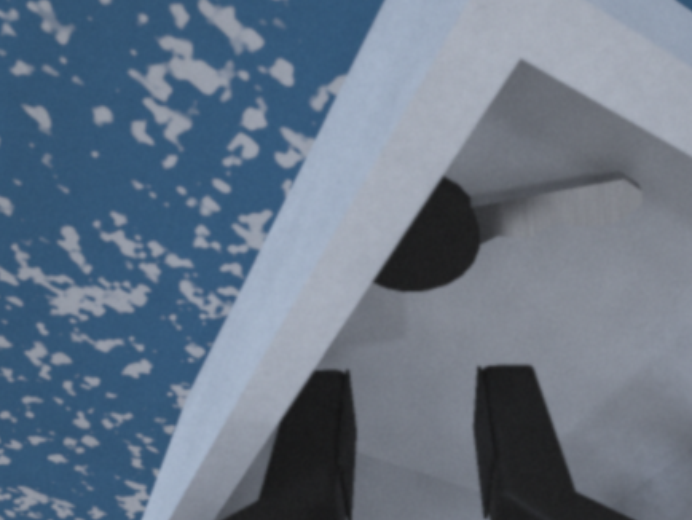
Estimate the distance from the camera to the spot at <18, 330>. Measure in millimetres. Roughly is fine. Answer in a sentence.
It's 144 mm away.
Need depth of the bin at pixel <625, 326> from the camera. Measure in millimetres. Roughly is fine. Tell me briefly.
Somewhere near 124 mm.
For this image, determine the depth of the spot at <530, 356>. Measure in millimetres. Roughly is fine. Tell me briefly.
131 mm, roughly.
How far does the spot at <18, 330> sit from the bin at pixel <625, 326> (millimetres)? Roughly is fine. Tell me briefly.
Roughly 131 mm in a straight line.
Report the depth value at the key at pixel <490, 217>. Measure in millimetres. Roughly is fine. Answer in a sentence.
The camera is 107 mm from the key at pixel <490, 217>.
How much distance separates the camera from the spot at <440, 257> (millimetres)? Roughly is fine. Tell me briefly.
Estimated at 112 mm.
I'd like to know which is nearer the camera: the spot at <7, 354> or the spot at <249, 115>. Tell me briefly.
Looks like the spot at <249, 115>.
